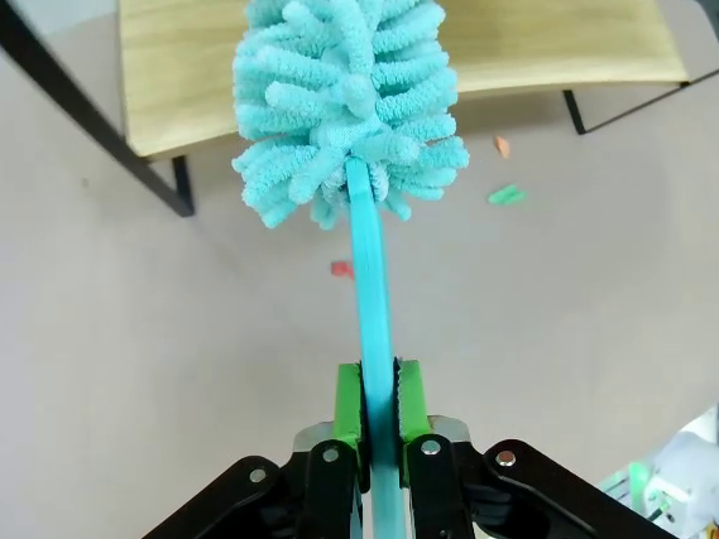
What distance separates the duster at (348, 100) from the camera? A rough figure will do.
Depth: 13 centimetres.

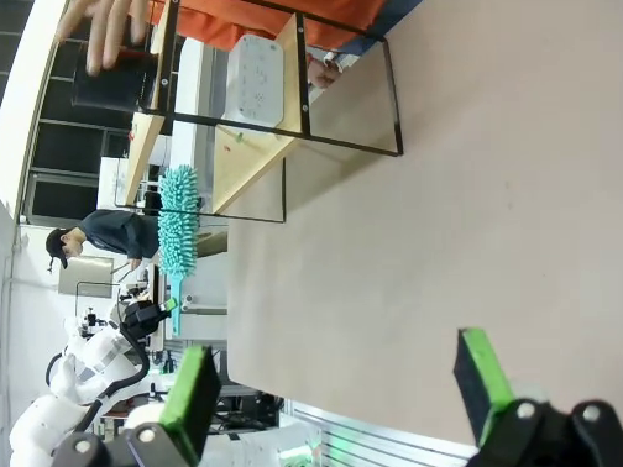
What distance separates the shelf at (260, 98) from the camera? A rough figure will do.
Depth: 59 centimetres.

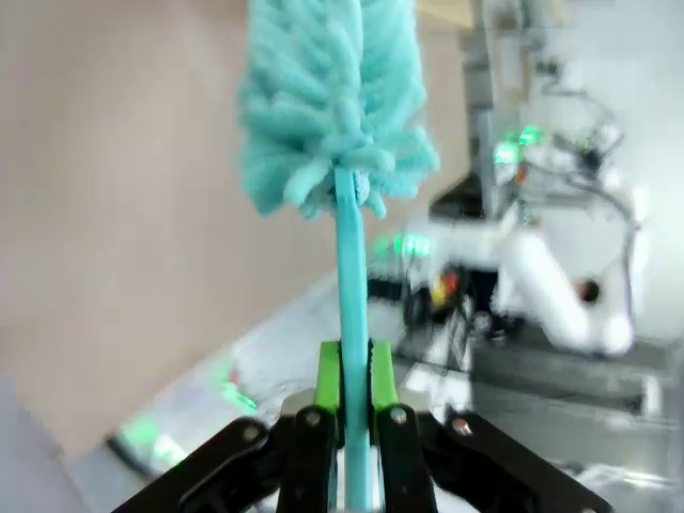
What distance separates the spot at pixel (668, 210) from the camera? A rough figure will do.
Depth: 275 centimetres.

